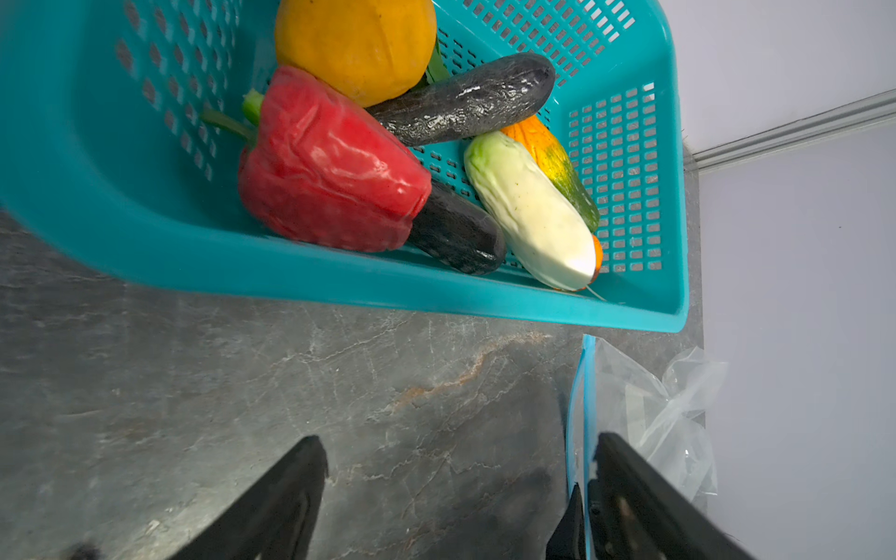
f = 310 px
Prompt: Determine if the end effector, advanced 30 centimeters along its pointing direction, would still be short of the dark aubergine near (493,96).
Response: no

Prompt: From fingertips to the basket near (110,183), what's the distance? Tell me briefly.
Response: 10.0 centimeters in a straight line.

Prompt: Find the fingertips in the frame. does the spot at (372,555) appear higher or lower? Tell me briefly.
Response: In the frame, the spot at (372,555) appears lower than the fingertips.

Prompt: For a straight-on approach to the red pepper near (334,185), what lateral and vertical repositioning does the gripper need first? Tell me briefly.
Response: Correction is 4.3 centimeters to the left and 6.3 centimeters up.

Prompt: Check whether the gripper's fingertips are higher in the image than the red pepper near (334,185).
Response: No.

